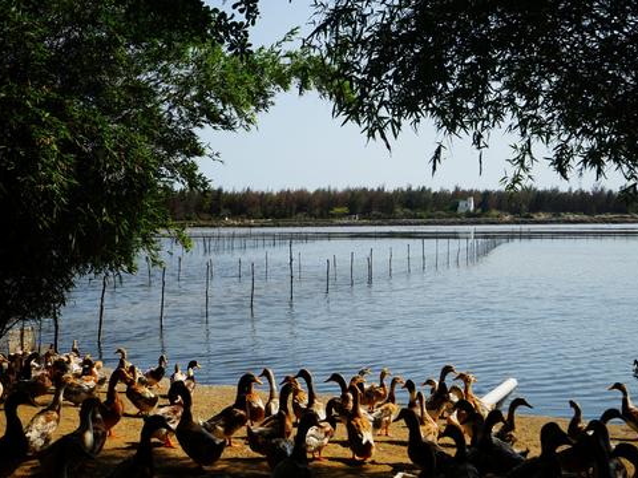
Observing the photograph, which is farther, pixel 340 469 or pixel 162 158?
pixel 162 158

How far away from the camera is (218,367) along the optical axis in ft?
76.1

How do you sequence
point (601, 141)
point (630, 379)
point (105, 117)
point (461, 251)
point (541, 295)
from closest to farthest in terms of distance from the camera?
1. point (601, 141)
2. point (105, 117)
3. point (630, 379)
4. point (541, 295)
5. point (461, 251)

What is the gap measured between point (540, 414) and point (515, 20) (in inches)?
452

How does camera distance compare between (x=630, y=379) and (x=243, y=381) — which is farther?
(x=630, y=379)

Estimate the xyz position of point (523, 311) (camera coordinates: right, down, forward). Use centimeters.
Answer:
(965, 343, 3634)

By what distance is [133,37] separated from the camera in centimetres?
1307

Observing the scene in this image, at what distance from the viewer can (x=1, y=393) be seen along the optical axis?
1185cm

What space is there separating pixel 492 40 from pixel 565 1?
776 millimetres

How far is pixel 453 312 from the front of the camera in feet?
118

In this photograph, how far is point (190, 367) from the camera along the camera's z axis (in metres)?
15.2

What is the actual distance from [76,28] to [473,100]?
7.37 meters

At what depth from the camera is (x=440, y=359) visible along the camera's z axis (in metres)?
24.4

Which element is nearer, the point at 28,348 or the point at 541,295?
the point at 28,348

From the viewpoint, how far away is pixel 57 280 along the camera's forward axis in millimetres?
13748

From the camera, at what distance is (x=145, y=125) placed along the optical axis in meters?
13.0

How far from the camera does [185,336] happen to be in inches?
1158

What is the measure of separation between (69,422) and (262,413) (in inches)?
114

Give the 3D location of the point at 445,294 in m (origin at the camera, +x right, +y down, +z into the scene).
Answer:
(7.29, 3.17, 44.06)

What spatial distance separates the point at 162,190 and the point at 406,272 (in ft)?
147

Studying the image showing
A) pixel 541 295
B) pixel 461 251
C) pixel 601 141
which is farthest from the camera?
pixel 461 251

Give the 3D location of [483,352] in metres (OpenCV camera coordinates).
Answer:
(5.50, 3.81, 25.73)

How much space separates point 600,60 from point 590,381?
14.9m
